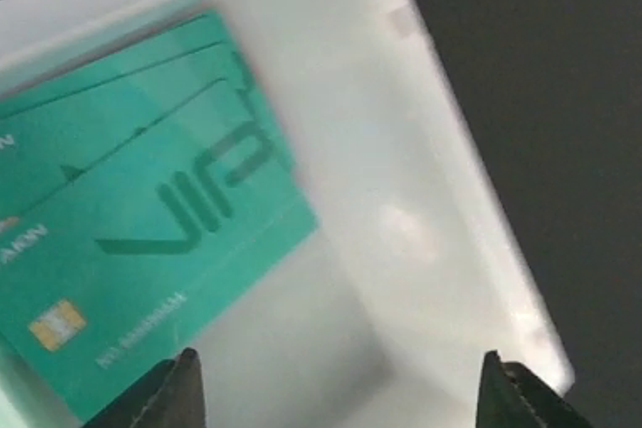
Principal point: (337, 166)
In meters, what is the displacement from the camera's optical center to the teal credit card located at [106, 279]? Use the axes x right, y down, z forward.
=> (-0.063, 0.031, 0.179)
